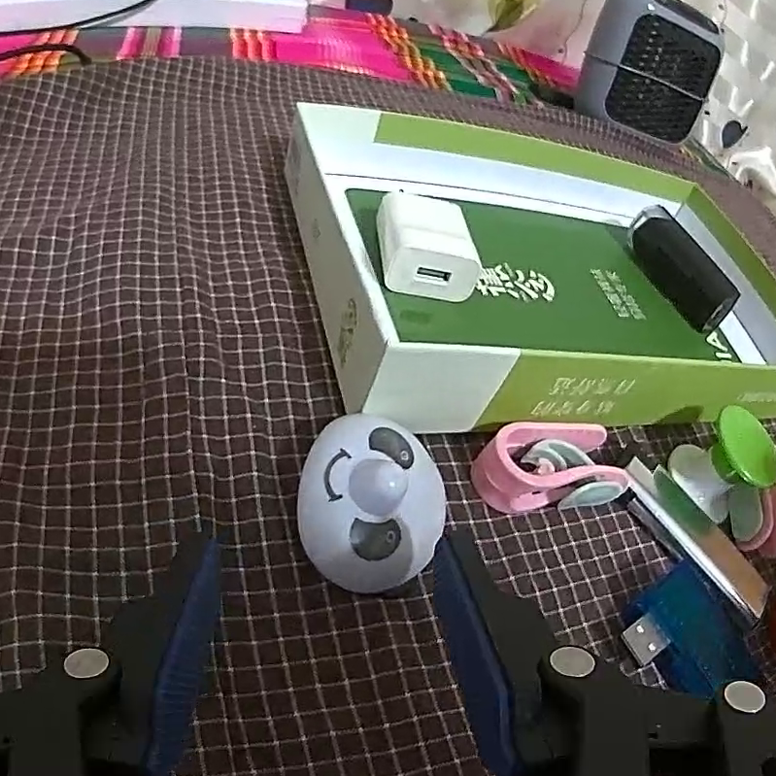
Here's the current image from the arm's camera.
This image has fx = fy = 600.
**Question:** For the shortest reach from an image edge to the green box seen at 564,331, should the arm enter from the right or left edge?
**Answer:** right

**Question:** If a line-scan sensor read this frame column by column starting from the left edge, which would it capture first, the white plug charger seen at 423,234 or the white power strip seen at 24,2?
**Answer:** the white power strip

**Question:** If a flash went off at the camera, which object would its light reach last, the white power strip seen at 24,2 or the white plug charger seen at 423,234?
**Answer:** the white power strip

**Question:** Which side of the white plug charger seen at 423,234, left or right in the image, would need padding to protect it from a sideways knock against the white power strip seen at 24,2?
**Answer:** left

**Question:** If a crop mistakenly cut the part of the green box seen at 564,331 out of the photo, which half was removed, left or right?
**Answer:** right

